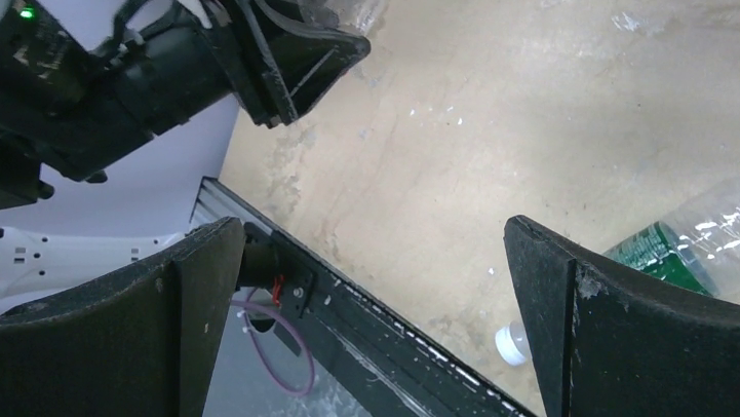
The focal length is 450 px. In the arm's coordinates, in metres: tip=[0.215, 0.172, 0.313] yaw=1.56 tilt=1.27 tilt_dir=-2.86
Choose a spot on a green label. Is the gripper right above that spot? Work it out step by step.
Green label: at (649, 253)
Spot straight below the gripper: (627, 262)
Gap right in the image ≈ 0.030 m
Gap up in the image ≈ 0.002 m
Image right, in the arm's axes = (cos(yaw), sin(yaw)) = (cos(1.56), sin(1.56)) = (0.011, 1.000)
Image up, in the arm's axes = (-sin(yaw), cos(yaw)) = (-1.000, 0.011)
Move = gap right × image right + gap up × image up = 0.030 × (0.011, 1.000) + 0.002 × (-1.000, 0.011) = (-0.002, 0.030) m
Goal = tip + move = (0.215, 0.172) + (-0.002, 0.030) = (0.213, 0.202) m
Distance to move = √((-0.002)² + 0.030²) = 0.030 m
Lined up (within 0.02 m)? 0.030 ≥ 0.02, so no
